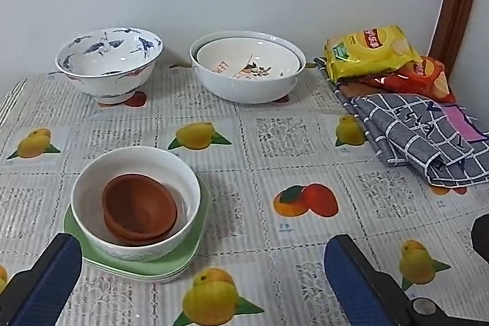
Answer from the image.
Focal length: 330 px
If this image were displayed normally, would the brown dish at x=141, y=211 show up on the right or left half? left
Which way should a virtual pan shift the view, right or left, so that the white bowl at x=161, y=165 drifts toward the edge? right
